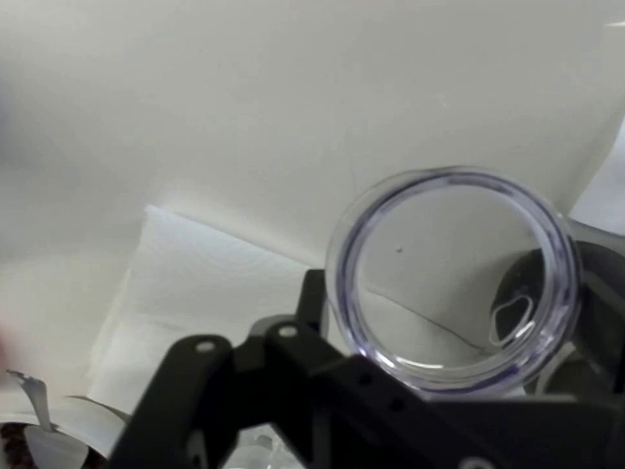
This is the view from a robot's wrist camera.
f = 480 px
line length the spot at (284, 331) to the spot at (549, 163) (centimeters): 22.8
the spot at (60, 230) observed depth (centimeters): 34.7
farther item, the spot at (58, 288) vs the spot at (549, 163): spot at (58, 288)
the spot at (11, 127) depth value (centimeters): 32.4
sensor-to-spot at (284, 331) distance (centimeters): 11.8
